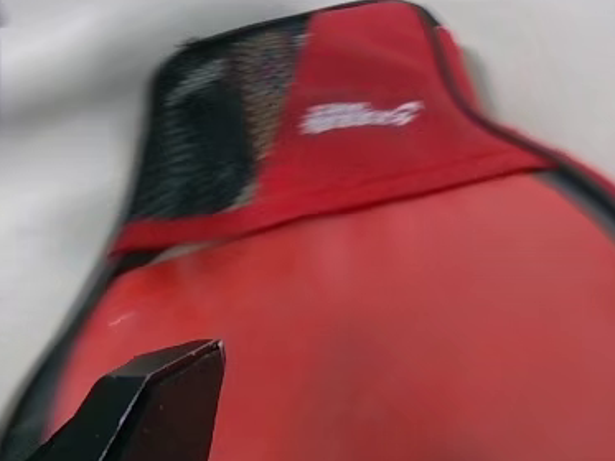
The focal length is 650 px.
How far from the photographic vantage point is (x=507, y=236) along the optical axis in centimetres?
16.5

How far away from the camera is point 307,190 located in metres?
0.194

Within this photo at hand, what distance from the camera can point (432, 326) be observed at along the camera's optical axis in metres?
0.151

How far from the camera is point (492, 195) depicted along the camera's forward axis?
0.580 ft

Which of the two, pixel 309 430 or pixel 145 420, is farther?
pixel 309 430

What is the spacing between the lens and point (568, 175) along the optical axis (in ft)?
0.575

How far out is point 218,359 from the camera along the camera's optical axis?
0.328 ft

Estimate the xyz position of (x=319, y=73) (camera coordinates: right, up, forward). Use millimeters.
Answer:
(5, 54, 233)

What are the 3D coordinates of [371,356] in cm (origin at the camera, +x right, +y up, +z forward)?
(1.5, -2.9, 14.9)

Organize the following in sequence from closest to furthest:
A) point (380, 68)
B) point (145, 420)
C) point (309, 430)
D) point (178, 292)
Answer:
point (145, 420)
point (309, 430)
point (178, 292)
point (380, 68)

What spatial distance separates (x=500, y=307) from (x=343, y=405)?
44mm

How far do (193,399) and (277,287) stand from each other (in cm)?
8.7

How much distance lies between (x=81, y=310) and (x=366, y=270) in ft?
0.258

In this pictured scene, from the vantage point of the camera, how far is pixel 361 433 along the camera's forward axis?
0.135 metres

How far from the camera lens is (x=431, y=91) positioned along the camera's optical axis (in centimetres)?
21.6

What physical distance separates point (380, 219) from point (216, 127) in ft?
0.249

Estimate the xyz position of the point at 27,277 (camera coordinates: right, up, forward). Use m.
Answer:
(-0.092, -0.016, 0.223)

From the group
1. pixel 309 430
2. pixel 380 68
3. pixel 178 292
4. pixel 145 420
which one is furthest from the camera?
pixel 380 68

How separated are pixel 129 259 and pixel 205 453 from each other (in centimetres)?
10.9

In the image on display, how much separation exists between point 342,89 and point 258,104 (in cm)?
2.9

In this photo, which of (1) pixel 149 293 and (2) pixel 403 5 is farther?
(2) pixel 403 5

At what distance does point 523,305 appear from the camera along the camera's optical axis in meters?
0.148

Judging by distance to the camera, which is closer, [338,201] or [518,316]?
[518,316]
